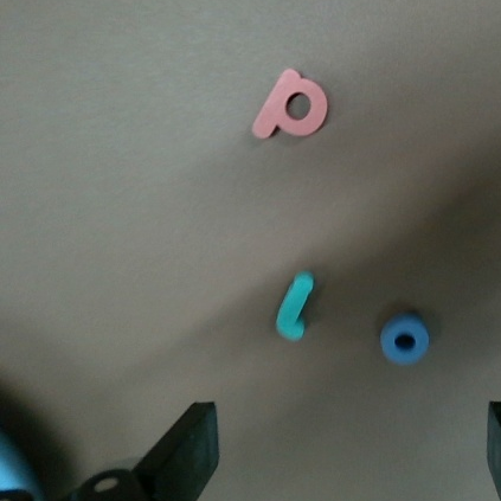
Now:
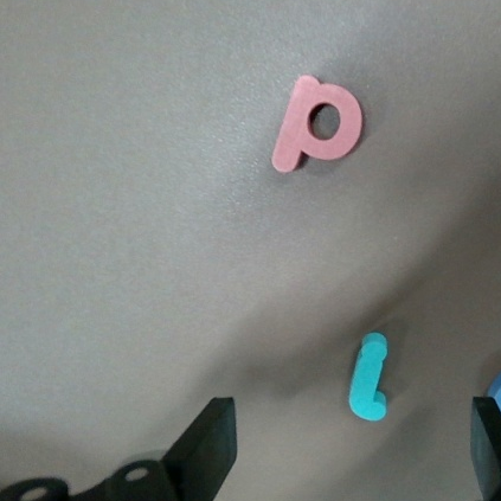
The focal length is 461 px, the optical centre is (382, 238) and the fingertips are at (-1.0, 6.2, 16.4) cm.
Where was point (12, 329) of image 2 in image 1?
out of view
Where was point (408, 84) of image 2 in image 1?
[364, 91]
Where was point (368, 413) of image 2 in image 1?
[289, 333]
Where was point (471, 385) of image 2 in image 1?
[371, 322]
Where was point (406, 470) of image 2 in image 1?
[311, 383]
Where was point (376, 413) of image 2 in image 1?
[295, 334]
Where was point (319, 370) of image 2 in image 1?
[257, 294]
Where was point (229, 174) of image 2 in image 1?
[214, 130]
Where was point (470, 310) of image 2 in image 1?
[380, 267]
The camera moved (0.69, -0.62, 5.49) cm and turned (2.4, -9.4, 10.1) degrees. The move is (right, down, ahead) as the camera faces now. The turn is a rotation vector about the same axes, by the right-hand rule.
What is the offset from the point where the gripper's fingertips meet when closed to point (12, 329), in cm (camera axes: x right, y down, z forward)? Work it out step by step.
Same point in image 1: out of view, so can't triangulate
Depth ≈ 17.2 cm
Right of the camera ≈ -14.0 cm
Down from the camera ≈ 3.5 cm
Offset = (right, down, depth) − fingertips = (-14.0, 3.5, 17.2) − (-1.0, 6.2, 16.4) = (-13.0, -2.7, 0.8) cm
Between the fingers? no
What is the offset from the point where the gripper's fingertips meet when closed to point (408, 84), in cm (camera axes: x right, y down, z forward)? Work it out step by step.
Same point in image 1: (364, 91)
Lens distortion: small
Without the rotation = (364, 91) rotated by (-2.4, 9.4, -10.1) degrees = (416, 110)
Disparity in y = 110 − 84 = 26 px
Pixels from centre = 110 − 238 = -128 px
Depth = (focal length × move down − pixels from centre × move ahead) / disparity = (461 × (-0.62) − (-128) × 5.49) / 26 = (-285.82 − (-702.72)) / 26 = 416.9 / 26 = 16.0 cm
Right of the camera = (x − centre x) × depth / focal length = (408 − 382) × 16.0 / 461 = 0.9 cm
Down from the camera = (y − centre y) × depth / focal length = (84 − 238) × 16.0 / 461 = -5.3 cm
Offset = (right, down, depth) − fingertips = (0.9, -5.3, 16.0) − (-1.0, 6.2, 16.4) = (1.9, -11.5, -0.4) cm
Between the fingers? no
